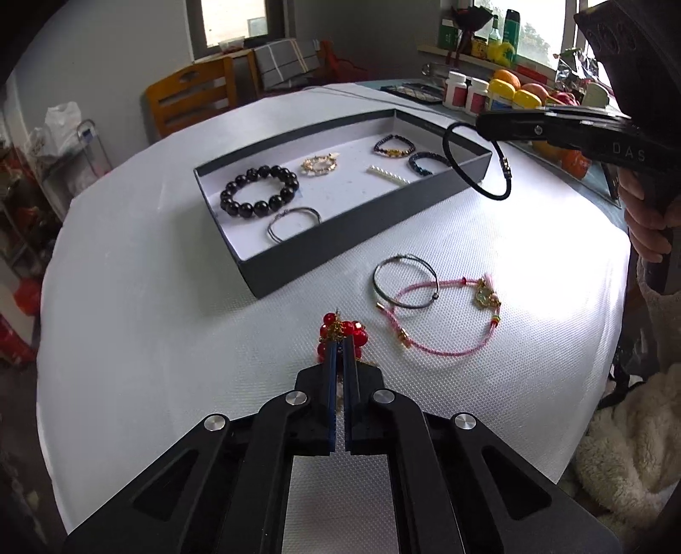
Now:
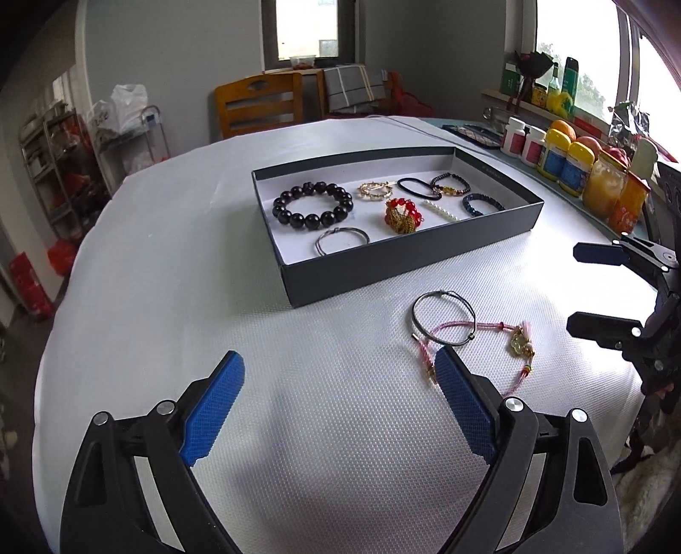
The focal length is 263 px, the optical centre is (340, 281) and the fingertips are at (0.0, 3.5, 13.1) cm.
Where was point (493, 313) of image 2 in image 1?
[454, 269]
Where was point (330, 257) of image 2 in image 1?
[285, 243]
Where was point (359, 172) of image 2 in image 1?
[300, 149]
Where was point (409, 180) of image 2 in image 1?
[352, 148]
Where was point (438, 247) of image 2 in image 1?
[389, 212]
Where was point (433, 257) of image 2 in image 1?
[386, 223]
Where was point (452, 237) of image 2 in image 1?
[403, 200]
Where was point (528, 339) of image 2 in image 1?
[492, 289]
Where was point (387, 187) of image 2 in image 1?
[331, 159]
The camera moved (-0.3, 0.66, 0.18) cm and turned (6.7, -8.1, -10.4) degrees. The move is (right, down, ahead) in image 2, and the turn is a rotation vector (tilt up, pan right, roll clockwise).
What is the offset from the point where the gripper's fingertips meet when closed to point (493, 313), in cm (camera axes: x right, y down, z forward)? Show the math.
Match in image 1: (454, 269)
Lens distortion: too large to triangulate
Depth by eye ≈ 17.4 cm
Right of the camera ≈ 11.6 cm
Down from the camera ≈ 2.4 cm
Offset = (right, down, depth) - fingertips = (11.6, 2.4, 17.4) - (0.0, 3.5, 13.1) = (11.6, -1.1, 4.3) cm
Between the fingers? no
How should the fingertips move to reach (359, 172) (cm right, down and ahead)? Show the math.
Match in image 1: (300, 149)
Lens distortion: too large to triangulate
Depth by eye ≈ 30.6 cm
Right of the camera ≈ 2.3 cm
Down from the camera ≈ -13.6 cm
Offset = (right, down, depth) - fingertips = (2.3, -13.6, 30.6) - (0.0, 3.5, 13.1) = (2.3, -17.1, 17.5) cm
Between the fingers? no
